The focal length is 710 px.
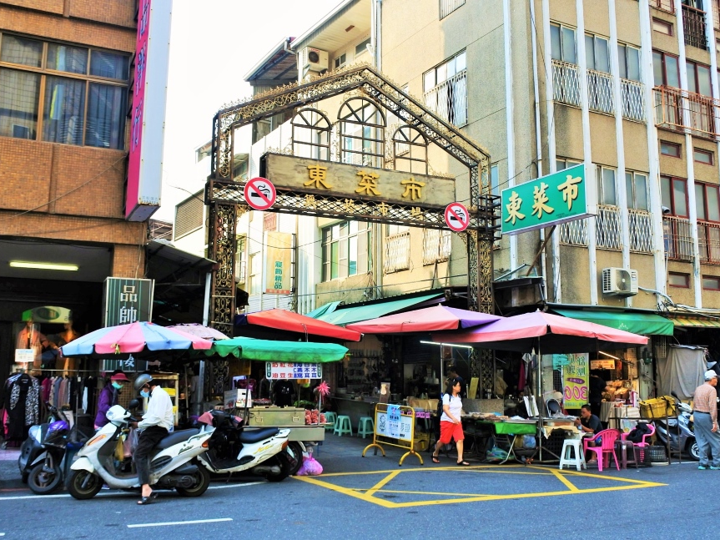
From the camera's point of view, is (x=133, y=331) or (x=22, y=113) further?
(x=22, y=113)

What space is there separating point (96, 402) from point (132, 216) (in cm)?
380

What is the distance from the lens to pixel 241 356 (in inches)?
465

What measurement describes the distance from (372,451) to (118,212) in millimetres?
7183

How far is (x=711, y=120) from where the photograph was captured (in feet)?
72.3

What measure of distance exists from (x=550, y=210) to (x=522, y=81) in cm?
457

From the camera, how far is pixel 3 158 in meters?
12.9

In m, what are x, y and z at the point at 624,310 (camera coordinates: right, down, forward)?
(6.89, 1.07, 18.53)

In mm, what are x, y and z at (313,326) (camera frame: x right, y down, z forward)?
(-998, 1212, 15115)

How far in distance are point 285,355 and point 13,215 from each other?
5.66 m

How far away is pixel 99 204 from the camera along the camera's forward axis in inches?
533

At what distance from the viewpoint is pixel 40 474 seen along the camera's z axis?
9561 millimetres

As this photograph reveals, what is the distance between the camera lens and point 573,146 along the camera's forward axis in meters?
18.9

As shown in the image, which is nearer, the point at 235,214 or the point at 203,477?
the point at 203,477

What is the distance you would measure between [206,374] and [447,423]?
4.85 meters

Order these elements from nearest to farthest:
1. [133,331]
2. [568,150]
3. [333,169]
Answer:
[133,331], [333,169], [568,150]

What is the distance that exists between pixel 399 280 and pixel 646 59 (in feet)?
32.2

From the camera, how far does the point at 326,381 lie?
75.7 feet

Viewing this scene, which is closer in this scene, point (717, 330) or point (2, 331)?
point (2, 331)

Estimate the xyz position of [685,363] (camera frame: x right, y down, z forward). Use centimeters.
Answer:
(872, 250, 1908)

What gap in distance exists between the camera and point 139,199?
494 inches

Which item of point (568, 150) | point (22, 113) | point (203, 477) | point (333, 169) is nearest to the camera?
point (203, 477)

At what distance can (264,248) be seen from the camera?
30611mm
